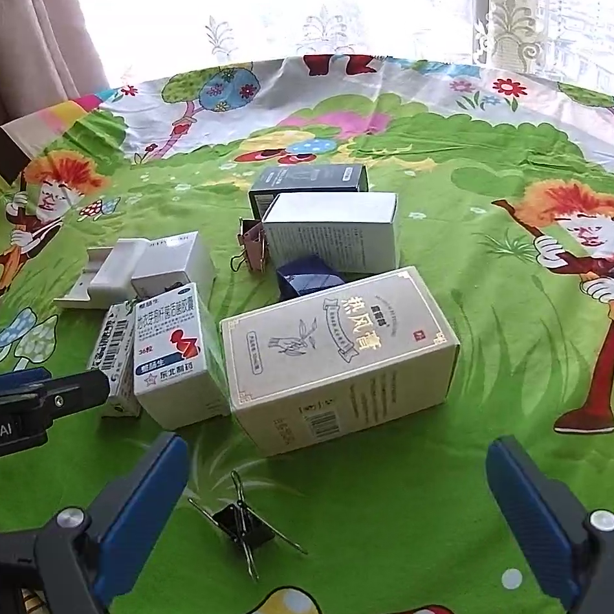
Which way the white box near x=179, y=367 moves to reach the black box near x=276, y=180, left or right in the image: right.
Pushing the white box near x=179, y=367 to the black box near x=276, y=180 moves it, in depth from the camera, farther
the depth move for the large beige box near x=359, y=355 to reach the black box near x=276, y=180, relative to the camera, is farther
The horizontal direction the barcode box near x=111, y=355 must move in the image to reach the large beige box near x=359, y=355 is right.
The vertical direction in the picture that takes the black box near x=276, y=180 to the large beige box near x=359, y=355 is down.
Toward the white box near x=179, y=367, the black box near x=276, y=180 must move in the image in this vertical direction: down.
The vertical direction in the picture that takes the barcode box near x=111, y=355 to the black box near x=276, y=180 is up.
